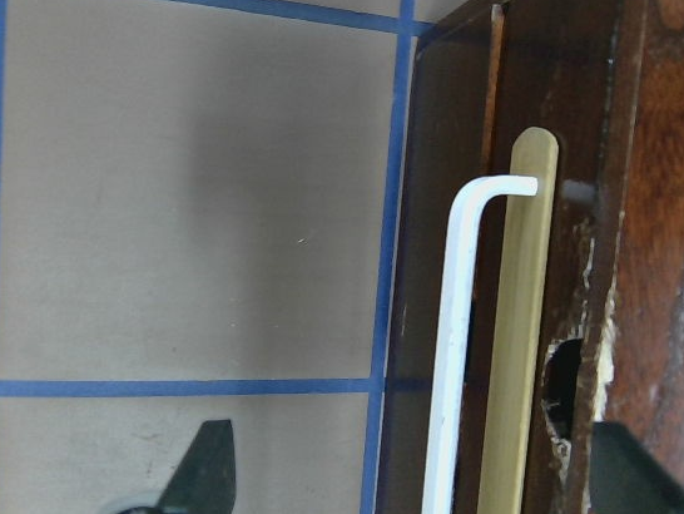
<question>How far away does pixel <318, 245> sit from the point where this was shot, in millimeters? Number only.</question>
<answer>383</answer>
<question>Depth reading at pixel <153, 193>, in millimeters? Number only.</question>
<answer>360</answer>
<question>Which sits further from the lens, pixel <672, 380> or pixel <216, 431>?</question>
<answer>pixel <672, 380></answer>
<question>Say the depth of pixel <176, 102>. Use millimeters. Number only.</question>
<answer>356</answer>
<question>What's the z-distance of pixel <204, 29> from the camera, in millimeters? Number only.</question>
<answer>355</answer>
<question>Is pixel <291, 295> more distant from the camera than 200mm? Write 1 for yes and 0 for no.</question>
<answer>1</answer>
